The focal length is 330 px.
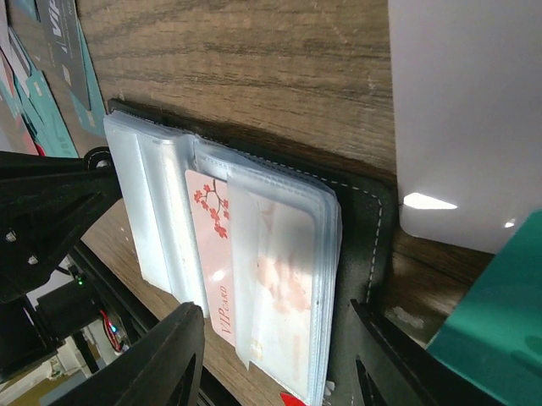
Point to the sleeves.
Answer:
(289, 280)

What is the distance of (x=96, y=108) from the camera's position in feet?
0.634

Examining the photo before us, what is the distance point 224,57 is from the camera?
10.1 centimetres

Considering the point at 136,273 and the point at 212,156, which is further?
the point at 136,273

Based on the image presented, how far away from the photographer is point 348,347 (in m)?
0.101

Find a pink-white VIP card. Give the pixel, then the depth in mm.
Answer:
[207,245], 129 mm

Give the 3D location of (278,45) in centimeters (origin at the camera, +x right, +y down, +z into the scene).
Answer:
(0.2, -4.1, 8.6)

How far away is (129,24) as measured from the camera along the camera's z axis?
0.435 feet

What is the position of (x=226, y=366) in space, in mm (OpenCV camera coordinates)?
(-28, 107, 215)

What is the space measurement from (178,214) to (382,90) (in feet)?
0.317

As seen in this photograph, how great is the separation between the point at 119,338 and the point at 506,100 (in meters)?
0.472

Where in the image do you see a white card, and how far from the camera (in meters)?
(465, 111), 0.061 meters

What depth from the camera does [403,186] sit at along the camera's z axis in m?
0.076

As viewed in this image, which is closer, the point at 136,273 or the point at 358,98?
the point at 358,98

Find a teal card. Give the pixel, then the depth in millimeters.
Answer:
(500, 339), 73 millimeters

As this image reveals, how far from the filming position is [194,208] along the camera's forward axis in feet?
0.409

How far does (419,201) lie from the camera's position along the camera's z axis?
74 millimetres

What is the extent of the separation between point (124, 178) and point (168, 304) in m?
0.128

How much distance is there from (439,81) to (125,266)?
30.1cm

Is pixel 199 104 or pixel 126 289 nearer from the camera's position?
pixel 199 104

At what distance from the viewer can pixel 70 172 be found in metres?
0.179
